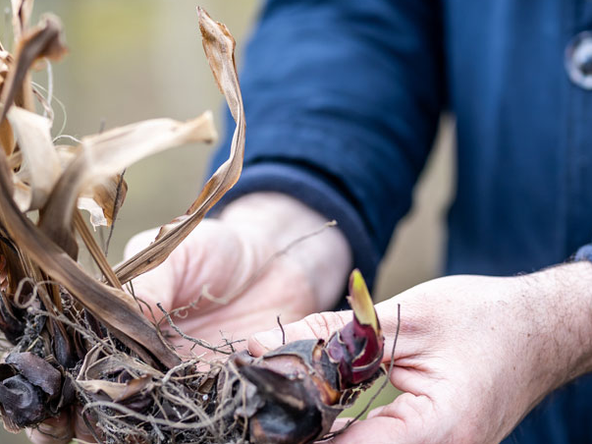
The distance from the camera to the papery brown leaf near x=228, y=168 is 53.2 centimetres.
